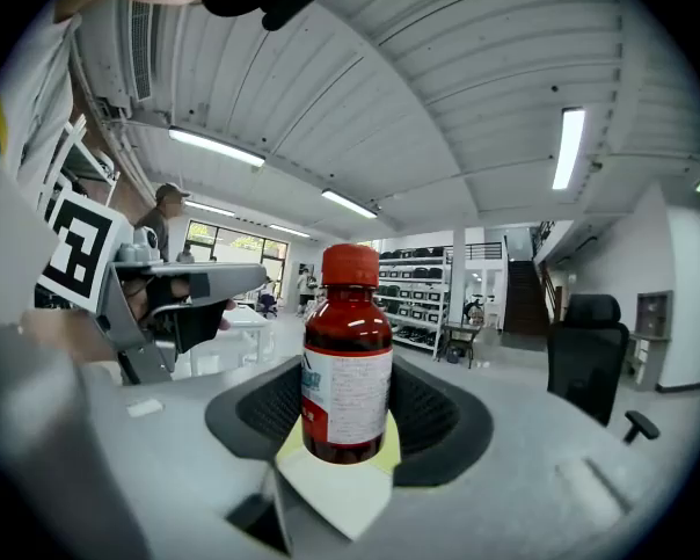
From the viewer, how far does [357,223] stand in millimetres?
4450

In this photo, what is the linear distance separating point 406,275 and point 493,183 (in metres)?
2.301

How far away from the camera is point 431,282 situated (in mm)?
3185

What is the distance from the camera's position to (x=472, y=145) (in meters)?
1.471

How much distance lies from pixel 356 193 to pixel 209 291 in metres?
3.305

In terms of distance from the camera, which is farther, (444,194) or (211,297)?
(444,194)

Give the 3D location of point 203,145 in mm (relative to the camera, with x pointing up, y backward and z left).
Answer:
(1493, -1292, 1651)

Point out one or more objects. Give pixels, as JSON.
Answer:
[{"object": "bottle", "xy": [345, 365]}]

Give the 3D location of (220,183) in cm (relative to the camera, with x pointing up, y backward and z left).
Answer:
(191.5, -275.9, 260.8)

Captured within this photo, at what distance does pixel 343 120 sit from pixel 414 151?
934mm

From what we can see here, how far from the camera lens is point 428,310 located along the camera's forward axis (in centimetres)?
323.2

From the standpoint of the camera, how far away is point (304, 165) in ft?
7.539

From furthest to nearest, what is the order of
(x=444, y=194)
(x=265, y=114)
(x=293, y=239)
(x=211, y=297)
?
(x=293, y=239), (x=444, y=194), (x=265, y=114), (x=211, y=297)

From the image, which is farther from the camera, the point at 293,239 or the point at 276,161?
the point at 293,239

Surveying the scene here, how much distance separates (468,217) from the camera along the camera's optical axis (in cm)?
304.8

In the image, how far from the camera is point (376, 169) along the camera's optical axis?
228.5 centimetres

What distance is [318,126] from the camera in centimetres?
157.1

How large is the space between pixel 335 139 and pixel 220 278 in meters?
2.368
